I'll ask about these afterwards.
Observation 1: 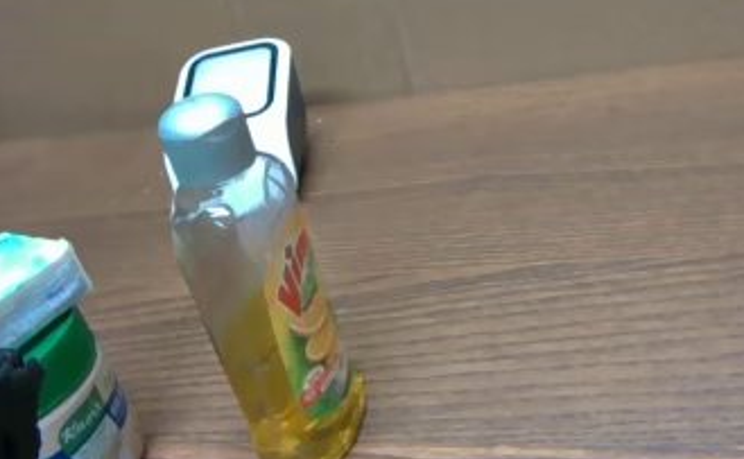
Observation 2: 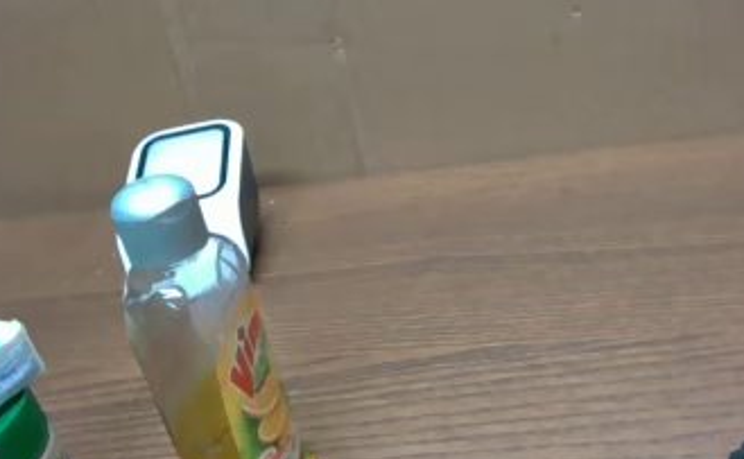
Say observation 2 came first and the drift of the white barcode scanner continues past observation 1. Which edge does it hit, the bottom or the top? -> The top.
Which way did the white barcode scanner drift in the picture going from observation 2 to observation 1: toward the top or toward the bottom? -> Toward the top.
